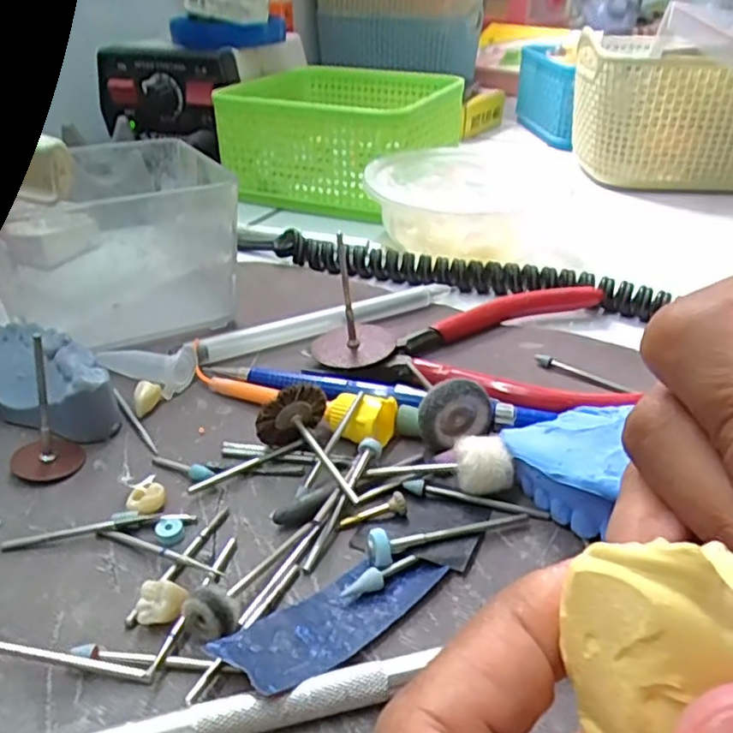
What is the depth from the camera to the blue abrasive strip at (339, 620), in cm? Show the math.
Edges: (246, 675), (446, 567)
True size parallel to the image plane ≈ 5.4 cm
Size in the image = √((446 − 246)² + (675 − 567)²) = 227 px
Focal length ≈ 670 px
Distance from the camera = focal length × true size / size in the image = 670 × 5.4 / 227 = 15.9 cm
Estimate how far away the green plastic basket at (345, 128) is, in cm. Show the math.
Edges: (215, 120), (461, 137)
True size parallel to the image plane ≈ 16.5 cm
Size in the image = √((461 − 215)² + (137 − 120)²) = 247 px
Distance from the camera = focal length × true size / size in the image = 670 × 16.5 / 247 = 44.8 cm
